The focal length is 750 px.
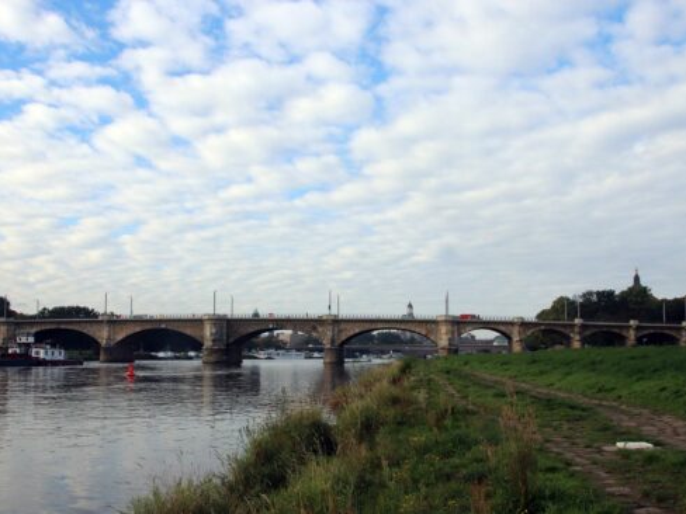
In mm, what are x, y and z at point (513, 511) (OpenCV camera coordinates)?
(2092, 3131, 9254)

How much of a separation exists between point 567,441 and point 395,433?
392 cm

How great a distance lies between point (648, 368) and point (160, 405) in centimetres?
2554

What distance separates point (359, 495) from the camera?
11.5 metres

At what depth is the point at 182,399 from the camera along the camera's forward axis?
4578 centimetres

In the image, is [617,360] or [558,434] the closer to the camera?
[558,434]

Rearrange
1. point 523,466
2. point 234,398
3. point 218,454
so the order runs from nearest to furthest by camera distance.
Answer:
point 523,466
point 218,454
point 234,398

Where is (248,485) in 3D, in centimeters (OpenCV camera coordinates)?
(-186, 447, 1458)

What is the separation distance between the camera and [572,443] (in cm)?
1492

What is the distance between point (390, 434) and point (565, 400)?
9.85m

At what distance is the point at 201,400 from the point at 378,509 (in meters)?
36.1

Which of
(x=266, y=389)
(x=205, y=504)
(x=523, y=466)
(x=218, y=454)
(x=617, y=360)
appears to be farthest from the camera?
(x=266, y=389)

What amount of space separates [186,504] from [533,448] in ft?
18.3

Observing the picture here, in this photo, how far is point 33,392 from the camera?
51989 mm

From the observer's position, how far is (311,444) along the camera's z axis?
1716 centimetres

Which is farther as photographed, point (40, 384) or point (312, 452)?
point (40, 384)

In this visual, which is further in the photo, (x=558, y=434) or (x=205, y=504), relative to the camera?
(x=558, y=434)

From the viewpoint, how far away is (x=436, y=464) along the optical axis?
12544 mm

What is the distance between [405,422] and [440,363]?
2033 inches

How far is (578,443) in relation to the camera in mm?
14920

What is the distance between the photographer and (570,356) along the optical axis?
46441mm

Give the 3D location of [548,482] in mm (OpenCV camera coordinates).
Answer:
(2817, 3092, 10347)

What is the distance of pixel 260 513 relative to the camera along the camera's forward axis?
1189 cm
